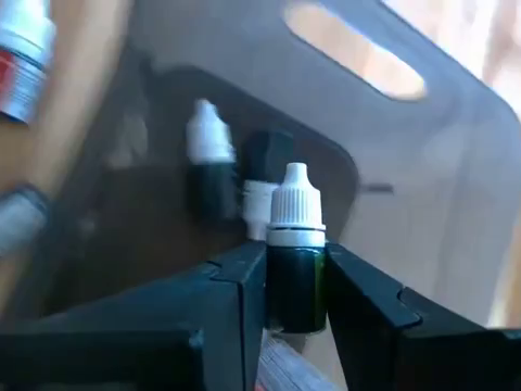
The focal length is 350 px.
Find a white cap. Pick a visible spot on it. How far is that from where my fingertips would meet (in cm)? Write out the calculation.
Where the fingertips would meet: pixel (298, 255), depth ≈ 10.9 cm
White cap: pixel (296, 206), depth ≈ 9.8 cm
Forward = object depth − fingertip depth = 9.8 − 10.9 = -1.1 cm
Right of the fingertips ≈ -0.2 cm
Down from the fingertips ≈ -1.5 cm
Straight-line distance = √(forward² + right² + down²) = √((-1.1)² + (-0.2)² + (-1.5)²) = 1.9 cm
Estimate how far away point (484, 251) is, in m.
0.23
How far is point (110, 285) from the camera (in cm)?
14.0
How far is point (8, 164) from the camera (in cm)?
12.6
